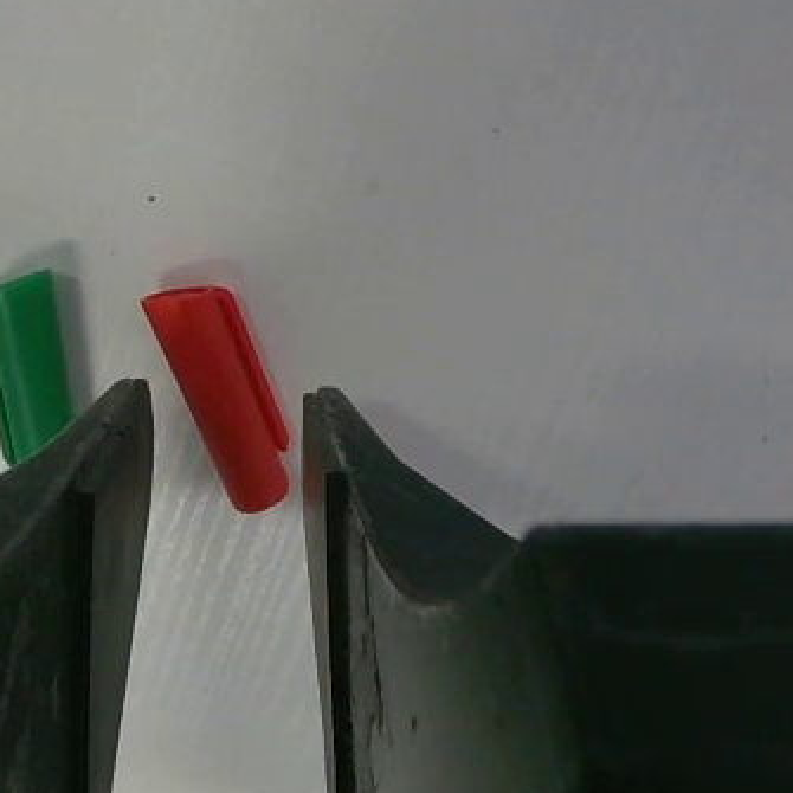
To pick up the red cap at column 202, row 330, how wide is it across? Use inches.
0.6 in
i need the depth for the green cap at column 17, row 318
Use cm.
15.2 cm
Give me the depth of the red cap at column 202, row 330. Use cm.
15.5 cm
